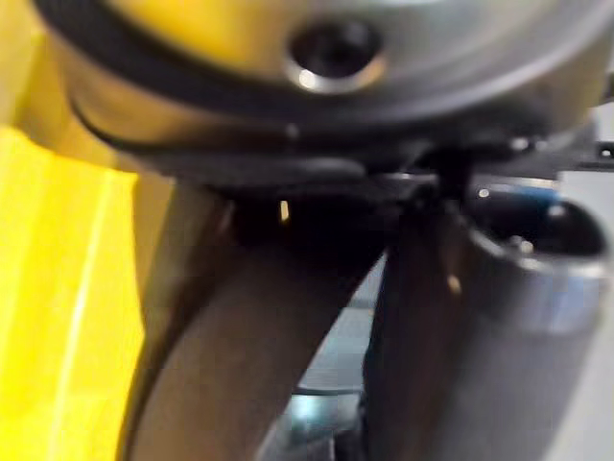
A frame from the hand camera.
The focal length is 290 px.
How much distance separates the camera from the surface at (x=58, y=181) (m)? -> about 0.062 m
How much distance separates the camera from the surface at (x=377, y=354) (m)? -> about 0.064 m
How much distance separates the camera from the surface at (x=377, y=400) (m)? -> about 0.064 m
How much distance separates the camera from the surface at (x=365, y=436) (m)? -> about 0.070 m
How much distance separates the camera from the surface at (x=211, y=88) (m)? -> about 0.046 m
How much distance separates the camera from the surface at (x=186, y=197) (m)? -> about 0.080 m
